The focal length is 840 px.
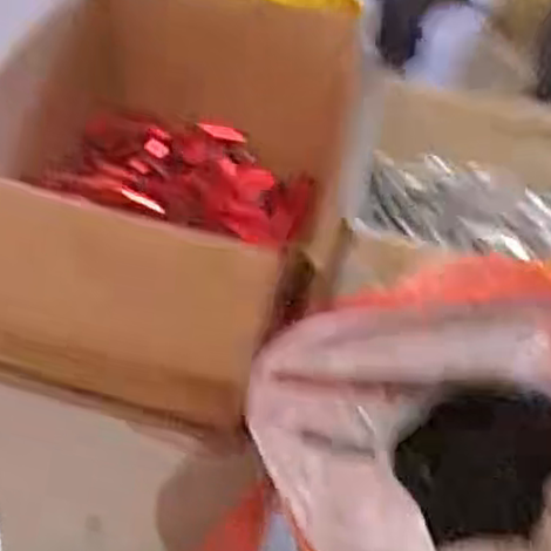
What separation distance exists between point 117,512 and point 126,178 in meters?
0.533

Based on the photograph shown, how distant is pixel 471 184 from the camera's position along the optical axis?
4.339 ft

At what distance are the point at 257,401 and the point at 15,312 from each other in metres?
0.443

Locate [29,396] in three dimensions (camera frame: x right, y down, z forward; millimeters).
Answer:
(-334, 166, 1103)

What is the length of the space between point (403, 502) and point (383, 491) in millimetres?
18

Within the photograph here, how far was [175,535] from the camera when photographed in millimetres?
1082

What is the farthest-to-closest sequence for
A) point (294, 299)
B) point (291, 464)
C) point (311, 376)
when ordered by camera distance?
point (294, 299), point (311, 376), point (291, 464)

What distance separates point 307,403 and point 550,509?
23.7cm

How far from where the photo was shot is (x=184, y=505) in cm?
108.7

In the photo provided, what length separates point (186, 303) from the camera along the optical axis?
95.9cm

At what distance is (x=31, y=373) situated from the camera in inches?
42.92

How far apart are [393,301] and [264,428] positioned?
18.8 centimetres

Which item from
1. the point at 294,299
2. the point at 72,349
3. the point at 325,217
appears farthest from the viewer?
the point at 325,217

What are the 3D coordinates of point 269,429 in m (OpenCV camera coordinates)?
(-0.006, 0.132, 0.718)

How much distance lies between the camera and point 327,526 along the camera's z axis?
701 mm

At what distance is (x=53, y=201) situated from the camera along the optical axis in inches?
35.52

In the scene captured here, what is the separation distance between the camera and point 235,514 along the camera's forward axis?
1075mm

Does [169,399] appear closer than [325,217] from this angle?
Yes

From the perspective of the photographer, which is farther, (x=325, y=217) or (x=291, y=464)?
(x=325, y=217)

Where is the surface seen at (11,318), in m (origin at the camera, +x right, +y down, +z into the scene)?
(-0.341, 0.055, 1.048)

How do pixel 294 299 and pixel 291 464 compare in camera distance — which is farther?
pixel 294 299

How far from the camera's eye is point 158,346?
101.2 centimetres

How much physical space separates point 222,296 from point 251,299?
3.3 centimetres
